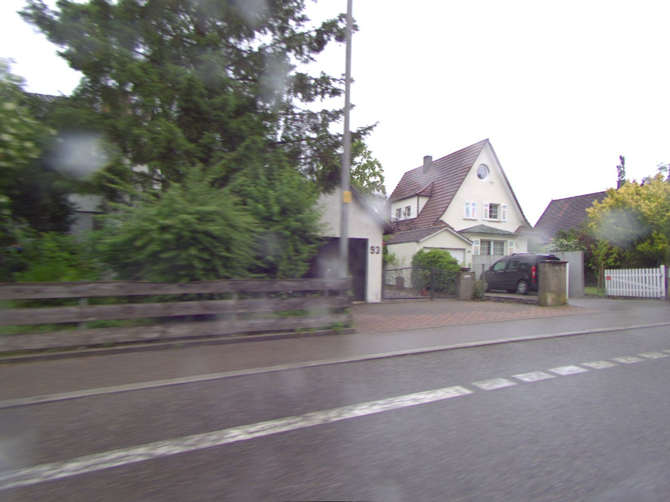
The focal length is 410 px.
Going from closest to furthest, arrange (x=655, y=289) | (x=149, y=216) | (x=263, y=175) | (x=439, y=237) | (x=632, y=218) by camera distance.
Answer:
(x=149, y=216) < (x=263, y=175) < (x=655, y=289) < (x=632, y=218) < (x=439, y=237)

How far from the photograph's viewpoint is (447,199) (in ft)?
99.4

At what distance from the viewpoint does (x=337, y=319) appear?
7.08m

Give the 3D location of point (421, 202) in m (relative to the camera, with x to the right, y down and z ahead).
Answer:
(6.93, -3.76, 33.40)

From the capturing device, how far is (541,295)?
11.9 meters

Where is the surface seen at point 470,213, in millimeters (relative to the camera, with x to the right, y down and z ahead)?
(10185, -2685, 31115)

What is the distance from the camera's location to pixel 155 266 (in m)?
6.41

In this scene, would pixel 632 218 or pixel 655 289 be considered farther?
pixel 632 218

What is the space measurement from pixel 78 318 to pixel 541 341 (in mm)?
7166

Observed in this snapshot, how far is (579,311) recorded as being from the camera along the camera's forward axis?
9.84 metres

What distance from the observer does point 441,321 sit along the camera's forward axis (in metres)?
8.10

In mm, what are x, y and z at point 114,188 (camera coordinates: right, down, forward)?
(-4214, -1137, 7816)

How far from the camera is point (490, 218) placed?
1249 inches

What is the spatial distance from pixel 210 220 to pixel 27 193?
15.3 feet

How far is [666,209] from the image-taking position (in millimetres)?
14250

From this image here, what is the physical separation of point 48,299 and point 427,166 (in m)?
35.2

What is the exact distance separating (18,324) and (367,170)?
1645 inches

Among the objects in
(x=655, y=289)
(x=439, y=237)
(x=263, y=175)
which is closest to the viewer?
(x=263, y=175)

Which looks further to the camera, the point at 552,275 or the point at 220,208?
the point at 552,275

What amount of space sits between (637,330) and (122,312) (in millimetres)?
8995

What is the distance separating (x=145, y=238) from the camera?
714 centimetres

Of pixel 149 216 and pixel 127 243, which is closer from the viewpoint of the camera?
pixel 149 216

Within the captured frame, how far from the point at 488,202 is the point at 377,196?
13.5 m
